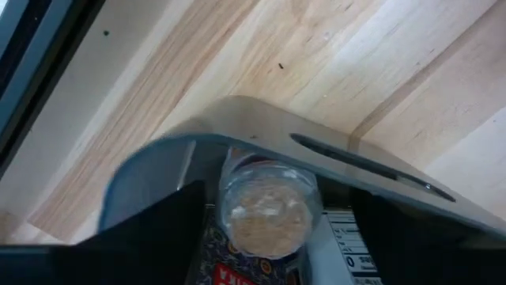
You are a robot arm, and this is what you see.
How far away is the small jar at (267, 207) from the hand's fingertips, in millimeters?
31 millimeters
